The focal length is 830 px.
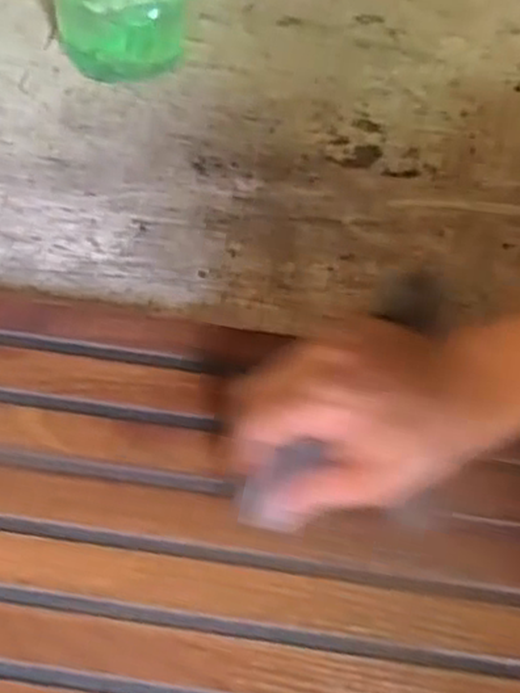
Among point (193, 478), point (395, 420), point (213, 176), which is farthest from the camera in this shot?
point (213, 176)

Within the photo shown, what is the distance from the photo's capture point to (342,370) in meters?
0.383

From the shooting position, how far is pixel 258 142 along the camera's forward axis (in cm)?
52.6

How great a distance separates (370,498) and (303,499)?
0.102 ft

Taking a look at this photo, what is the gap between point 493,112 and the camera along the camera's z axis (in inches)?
21.91

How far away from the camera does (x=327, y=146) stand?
532mm

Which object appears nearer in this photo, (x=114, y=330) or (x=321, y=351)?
(x=321, y=351)

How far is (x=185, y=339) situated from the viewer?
0.450 m

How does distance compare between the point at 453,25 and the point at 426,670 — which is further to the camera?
the point at 453,25

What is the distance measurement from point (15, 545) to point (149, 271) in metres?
0.172

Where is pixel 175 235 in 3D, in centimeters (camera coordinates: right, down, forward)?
(-5.1, -6.7, 49.2)

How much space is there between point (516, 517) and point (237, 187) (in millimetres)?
245

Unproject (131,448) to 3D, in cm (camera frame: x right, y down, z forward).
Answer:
(-6.5, 5.1, 41.8)

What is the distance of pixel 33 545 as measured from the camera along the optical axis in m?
0.395

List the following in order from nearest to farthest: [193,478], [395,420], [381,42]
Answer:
[395,420]
[193,478]
[381,42]

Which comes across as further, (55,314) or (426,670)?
(55,314)

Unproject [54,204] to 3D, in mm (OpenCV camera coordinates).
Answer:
(-125, -87, 493)

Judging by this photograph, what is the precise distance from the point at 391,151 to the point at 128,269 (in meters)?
0.187

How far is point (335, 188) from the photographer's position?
0.519m

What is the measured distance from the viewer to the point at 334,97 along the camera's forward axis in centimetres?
55.6

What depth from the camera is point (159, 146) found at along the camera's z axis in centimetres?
51.9

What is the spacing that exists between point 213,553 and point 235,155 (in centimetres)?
24.9

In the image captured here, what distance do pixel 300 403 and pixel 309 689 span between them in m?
0.129
